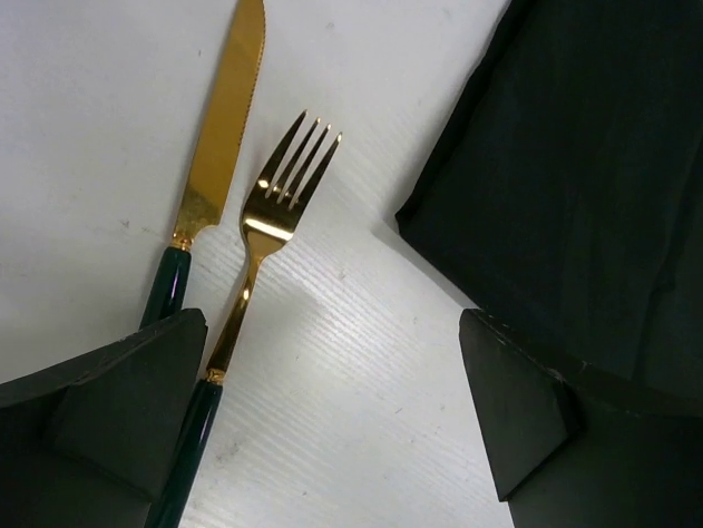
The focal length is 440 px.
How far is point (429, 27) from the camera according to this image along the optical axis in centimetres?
22.5

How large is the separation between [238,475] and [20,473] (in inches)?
4.76

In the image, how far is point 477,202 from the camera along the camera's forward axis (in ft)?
0.716

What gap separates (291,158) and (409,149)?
0.067m

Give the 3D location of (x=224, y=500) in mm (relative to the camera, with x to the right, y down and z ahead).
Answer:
(-51, 95, 171)

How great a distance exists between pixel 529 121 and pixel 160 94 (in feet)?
0.618

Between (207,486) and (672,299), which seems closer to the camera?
(207,486)

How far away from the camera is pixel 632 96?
0.299 m

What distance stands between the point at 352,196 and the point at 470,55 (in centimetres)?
11.2

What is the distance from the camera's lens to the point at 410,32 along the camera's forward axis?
0.219 meters

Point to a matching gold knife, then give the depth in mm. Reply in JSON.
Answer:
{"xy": [224, 120], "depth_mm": 170}

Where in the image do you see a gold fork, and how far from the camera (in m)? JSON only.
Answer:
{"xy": [279, 198], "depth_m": 0.180}

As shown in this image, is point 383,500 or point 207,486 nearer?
point 207,486

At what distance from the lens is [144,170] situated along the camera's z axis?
0.517 ft

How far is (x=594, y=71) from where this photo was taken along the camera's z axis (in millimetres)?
274

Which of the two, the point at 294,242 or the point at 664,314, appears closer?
the point at 294,242

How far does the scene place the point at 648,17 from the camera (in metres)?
0.303

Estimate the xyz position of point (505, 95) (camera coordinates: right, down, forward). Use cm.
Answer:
(8.2, -8.9, 23.1)

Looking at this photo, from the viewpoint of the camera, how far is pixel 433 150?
22.0 cm
